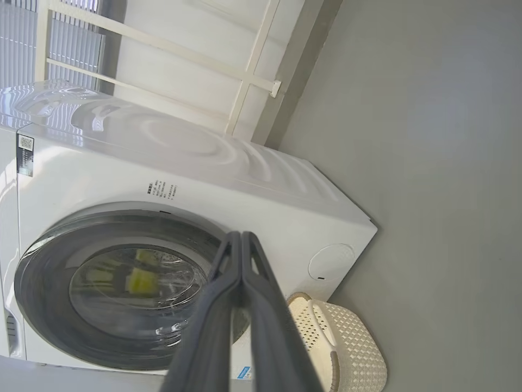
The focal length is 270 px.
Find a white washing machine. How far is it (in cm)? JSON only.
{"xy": [101, 191], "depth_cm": 42.4}
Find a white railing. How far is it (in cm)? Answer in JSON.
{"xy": [41, 67], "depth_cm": 99.1}
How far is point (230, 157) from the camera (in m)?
0.61
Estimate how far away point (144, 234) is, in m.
0.45
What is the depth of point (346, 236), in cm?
53.2
